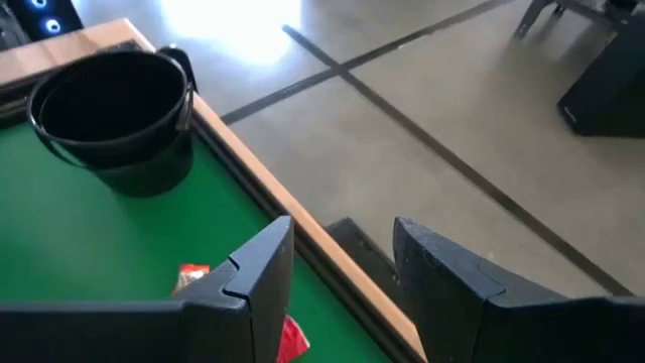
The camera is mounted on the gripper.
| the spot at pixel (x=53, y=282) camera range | 0.3m |
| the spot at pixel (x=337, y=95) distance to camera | 1.8m |
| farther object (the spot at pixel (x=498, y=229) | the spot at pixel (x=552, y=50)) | the spot at pixel (x=552, y=50) |
